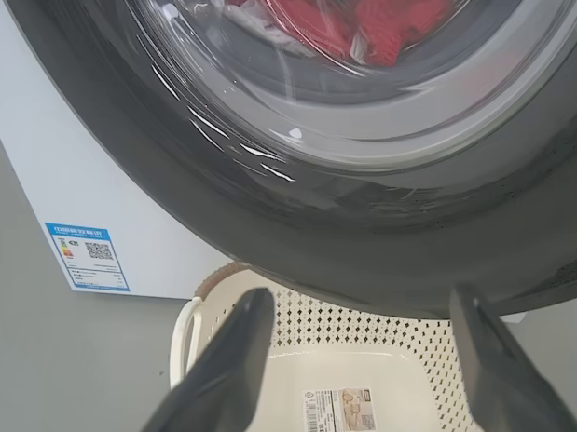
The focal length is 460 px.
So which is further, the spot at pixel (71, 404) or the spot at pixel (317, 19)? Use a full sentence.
Between the spot at pixel (71, 404) and the spot at pixel (317, 19), the one lying at greater depth is the spot at pixel (71, 404).
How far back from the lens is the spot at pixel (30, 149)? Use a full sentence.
The spot at pixel (30, 149) lies at roughly 459mm from the camera.
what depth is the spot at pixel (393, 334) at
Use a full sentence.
The image puts the spot at pixel (393, 334) at a depth of 544mm.
